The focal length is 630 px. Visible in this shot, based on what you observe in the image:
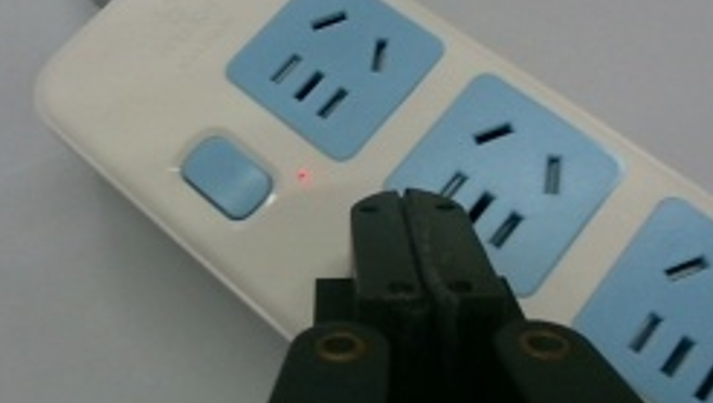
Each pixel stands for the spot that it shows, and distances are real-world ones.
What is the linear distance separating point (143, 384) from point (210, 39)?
7.7 cm

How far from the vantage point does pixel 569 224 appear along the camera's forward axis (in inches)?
4.52

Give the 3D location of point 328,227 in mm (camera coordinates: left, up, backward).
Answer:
(5, -5, -118)

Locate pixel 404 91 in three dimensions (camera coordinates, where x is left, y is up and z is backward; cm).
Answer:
(-0.9, 2.2, -12.5)

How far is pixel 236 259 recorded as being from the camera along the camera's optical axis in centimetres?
11.8

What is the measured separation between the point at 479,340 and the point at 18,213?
127 mm

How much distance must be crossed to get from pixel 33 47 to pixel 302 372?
0.478 feet

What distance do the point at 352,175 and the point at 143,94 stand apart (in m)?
0.05

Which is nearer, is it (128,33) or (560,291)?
(560,291)

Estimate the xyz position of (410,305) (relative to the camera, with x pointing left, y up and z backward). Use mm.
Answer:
(-6, -13, -76)

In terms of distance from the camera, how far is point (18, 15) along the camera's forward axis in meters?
0.17

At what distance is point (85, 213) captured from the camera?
0.504 feet

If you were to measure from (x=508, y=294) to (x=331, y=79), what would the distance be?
0.209ft

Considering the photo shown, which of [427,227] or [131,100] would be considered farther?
[131,100]

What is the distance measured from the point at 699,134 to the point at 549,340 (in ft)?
0.34

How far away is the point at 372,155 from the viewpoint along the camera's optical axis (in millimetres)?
122

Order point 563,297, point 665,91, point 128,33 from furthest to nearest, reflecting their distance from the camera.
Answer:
point 665,91 → point 128,33 → point 563,297

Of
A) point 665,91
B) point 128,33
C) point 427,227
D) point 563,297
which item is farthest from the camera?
point 665,91

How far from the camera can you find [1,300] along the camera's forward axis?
148mm

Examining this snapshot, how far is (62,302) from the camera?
0.481 ft

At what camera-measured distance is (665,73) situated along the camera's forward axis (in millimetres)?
157

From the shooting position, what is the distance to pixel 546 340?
73 mm

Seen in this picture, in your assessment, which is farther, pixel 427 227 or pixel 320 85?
pixel 320 85
